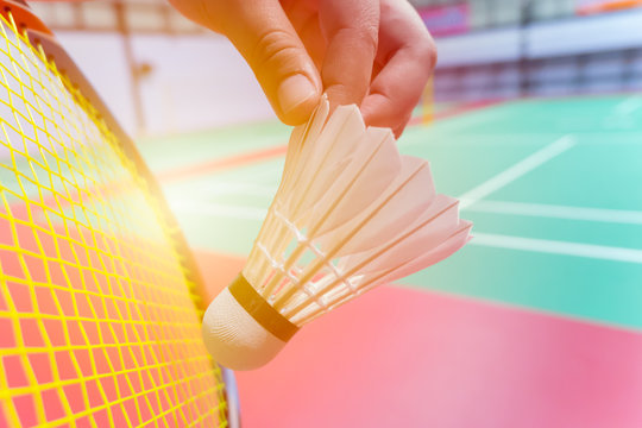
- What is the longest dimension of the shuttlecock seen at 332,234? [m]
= 0.085
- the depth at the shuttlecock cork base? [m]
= 0.249
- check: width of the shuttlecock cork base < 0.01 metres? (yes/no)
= No.
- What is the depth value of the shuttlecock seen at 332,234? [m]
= 0.247
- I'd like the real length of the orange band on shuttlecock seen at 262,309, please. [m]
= 0.025
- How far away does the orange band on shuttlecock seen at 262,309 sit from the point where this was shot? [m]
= 0.249
